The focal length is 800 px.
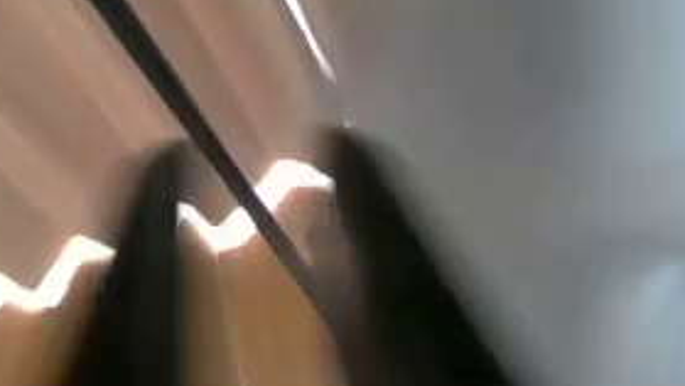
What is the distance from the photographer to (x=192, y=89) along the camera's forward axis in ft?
3.542

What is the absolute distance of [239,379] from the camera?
3.788 feet

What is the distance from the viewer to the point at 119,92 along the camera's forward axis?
1.037 m

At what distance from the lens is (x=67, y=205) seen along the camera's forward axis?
3.881 feet

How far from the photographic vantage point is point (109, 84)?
102.7 centimetres

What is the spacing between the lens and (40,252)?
1.271 meters

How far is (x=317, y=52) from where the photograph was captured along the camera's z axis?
101.9 cm

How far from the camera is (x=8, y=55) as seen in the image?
0.920 m
